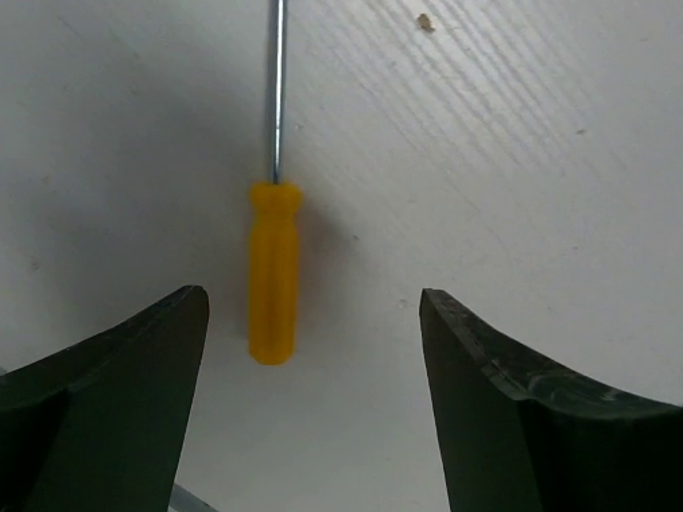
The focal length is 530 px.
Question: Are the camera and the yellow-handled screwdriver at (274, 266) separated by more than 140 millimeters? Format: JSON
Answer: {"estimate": true}

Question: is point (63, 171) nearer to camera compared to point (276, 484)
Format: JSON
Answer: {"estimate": true}

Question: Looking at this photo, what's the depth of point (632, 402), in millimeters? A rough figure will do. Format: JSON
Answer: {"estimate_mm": 74}

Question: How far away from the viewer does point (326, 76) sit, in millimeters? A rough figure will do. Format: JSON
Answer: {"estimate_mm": 178}

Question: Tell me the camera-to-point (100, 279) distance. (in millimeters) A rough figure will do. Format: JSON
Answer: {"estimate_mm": 198}

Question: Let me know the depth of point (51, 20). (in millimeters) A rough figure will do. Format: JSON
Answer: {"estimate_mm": 162}

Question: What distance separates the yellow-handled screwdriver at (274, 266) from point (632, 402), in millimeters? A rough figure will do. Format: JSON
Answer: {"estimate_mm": 132}

